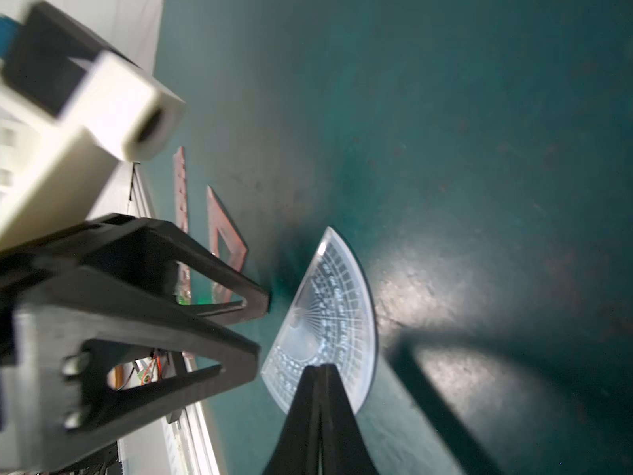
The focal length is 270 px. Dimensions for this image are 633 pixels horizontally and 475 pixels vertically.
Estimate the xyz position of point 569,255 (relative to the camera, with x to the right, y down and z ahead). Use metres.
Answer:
(0.067, 0.005, 0.072)

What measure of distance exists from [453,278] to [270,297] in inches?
4.28

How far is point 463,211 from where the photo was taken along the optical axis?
9.0 centimetres

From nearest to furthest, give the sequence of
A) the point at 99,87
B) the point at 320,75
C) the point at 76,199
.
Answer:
the point at 99,87 < the point at 76,199 < the point at 320,75

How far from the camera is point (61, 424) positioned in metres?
0.08

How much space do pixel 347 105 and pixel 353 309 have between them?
0.09m

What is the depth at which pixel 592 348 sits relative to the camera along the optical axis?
0.225ft

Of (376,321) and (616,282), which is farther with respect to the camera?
(376,321)

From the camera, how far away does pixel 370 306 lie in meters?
0.12

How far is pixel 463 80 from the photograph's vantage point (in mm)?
91

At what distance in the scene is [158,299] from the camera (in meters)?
0.10

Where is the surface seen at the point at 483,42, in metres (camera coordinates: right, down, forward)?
(0.054, -0.059, 0.087)

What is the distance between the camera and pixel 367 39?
11.9 centimetres

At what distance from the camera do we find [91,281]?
0.283 ft

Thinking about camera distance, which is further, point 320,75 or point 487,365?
point 320,75

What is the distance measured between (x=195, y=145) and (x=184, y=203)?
59mm

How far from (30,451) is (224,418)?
0.15m
